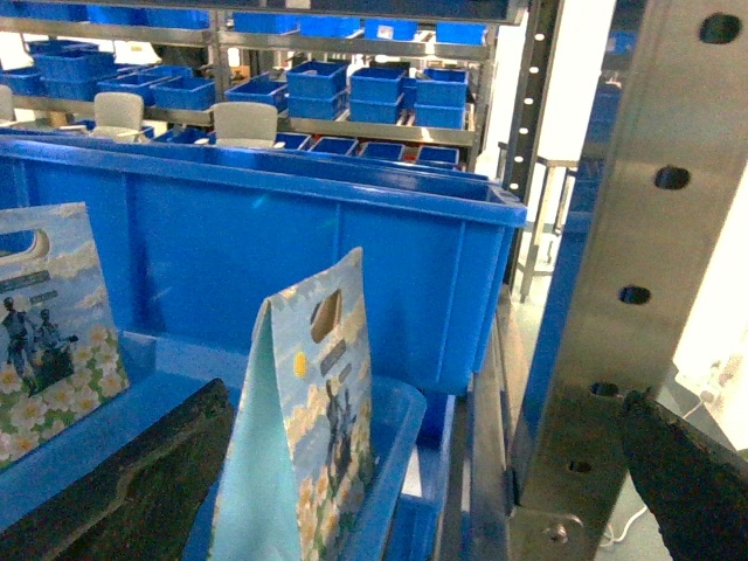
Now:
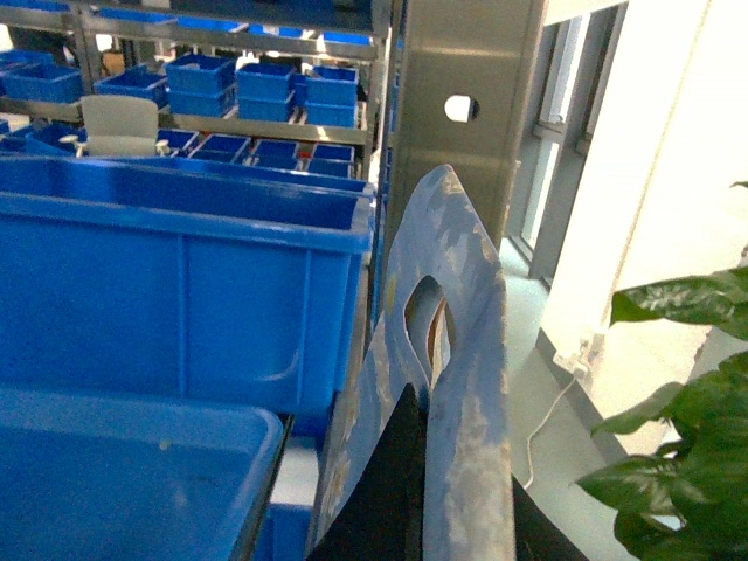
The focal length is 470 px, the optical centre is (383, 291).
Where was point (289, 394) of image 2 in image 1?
[429, 369]
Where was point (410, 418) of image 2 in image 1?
on the gripper
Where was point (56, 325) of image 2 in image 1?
[220, 285]
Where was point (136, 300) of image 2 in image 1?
[292, 265]
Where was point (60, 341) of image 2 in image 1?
[221, 301]
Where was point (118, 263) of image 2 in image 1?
[279, 228]
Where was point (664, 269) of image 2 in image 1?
out of view
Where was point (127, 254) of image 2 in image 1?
[288, 220]
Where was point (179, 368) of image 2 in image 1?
hidden
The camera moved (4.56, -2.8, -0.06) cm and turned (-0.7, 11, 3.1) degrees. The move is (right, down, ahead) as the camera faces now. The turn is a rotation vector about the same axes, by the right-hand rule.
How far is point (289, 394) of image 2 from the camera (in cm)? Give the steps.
Match in image 1: (429, 369)
Lens distortion: small
With the camera's turn undone = (429, 369) rotated by (0.7, -11, -3.1) degrees = (343, 363)
Disparity in x = 343 - 289 = 54 px
Pixels from centre = 343 - 383 = -40 px
Depth = (focal length * move right - pixels from centre * move ahead) / disparity = (470 * 4.56 - (-40) * (-0.06)) / 54 = (2143.2 - 2.4) / 54 = 2140.8 / 54 = 39.6 cm
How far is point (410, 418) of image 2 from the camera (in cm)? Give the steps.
Match in image 1: it moves with the camera, so can't triangulate
Depth by eye ≈ 8.3 cm
